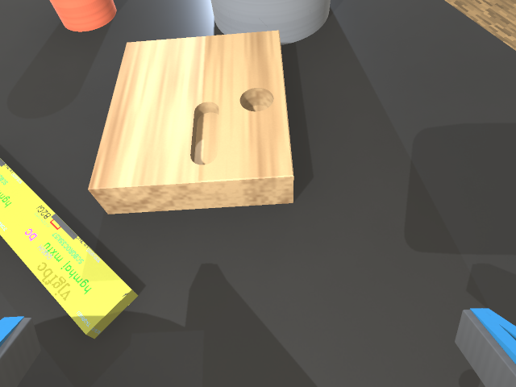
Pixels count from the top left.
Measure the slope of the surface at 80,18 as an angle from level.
about 89 deg

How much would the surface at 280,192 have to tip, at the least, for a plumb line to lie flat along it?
about 0 deg

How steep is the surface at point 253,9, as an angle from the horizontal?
about 89 deg

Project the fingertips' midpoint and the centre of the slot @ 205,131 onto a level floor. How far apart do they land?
about 4 in

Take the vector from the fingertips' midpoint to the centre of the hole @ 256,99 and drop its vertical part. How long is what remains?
about 5 in

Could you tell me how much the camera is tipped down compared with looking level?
about 57 deg

